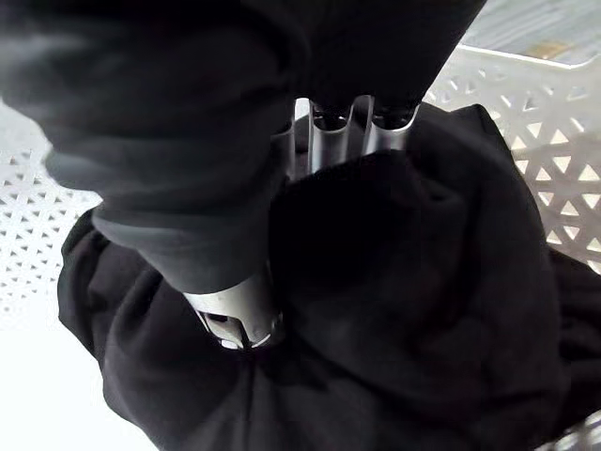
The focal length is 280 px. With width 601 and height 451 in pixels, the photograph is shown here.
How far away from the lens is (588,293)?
115 millimetres

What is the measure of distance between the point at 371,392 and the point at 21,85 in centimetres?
10.0

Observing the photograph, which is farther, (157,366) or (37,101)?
(157,366)

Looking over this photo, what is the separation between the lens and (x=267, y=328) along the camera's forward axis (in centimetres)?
8.7

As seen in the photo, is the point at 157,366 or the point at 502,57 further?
the point at 502,57

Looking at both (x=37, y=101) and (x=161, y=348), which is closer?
(x=37, y=101)

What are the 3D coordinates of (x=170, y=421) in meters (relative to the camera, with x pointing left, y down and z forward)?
(0.038, 0.058, 0.087)

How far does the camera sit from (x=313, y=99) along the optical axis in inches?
2.97

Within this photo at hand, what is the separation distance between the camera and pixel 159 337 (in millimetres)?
90

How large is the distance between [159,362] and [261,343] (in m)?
0.033

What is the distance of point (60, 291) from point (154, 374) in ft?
0.284

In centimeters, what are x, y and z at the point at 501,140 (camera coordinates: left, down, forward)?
(-9.0, -4.1, 12.1)

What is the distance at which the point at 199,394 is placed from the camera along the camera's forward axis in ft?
0.288

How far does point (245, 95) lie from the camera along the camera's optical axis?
49 millimetres

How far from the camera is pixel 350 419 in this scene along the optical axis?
0.082 metres

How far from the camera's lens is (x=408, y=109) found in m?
0.083

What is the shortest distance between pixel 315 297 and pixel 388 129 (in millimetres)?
57

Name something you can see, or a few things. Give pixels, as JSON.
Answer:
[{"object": "black clothes", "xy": [422, 310]}]
